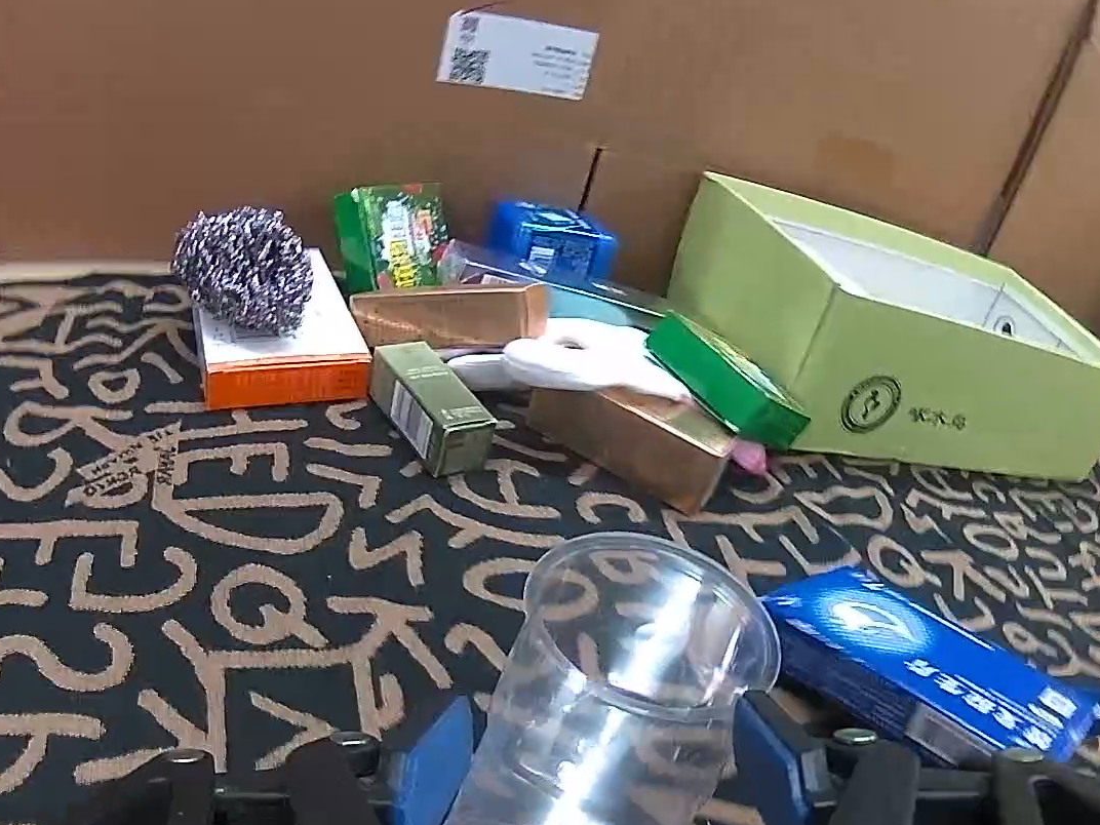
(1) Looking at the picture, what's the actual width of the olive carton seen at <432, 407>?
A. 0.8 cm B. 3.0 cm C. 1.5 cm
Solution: B. 3.0 cm
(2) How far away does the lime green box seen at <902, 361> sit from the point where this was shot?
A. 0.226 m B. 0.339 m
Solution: B. 0.339 m
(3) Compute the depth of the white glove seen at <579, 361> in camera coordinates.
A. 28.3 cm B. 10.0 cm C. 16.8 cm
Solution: A. 28.3 cm
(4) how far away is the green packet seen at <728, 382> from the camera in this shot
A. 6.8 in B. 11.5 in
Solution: B. 11.5 in
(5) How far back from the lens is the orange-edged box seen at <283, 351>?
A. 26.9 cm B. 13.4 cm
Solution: A. 26.9 cm
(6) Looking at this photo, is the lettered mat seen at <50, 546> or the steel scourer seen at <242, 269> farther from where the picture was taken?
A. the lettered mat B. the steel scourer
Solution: B. the steel scourer
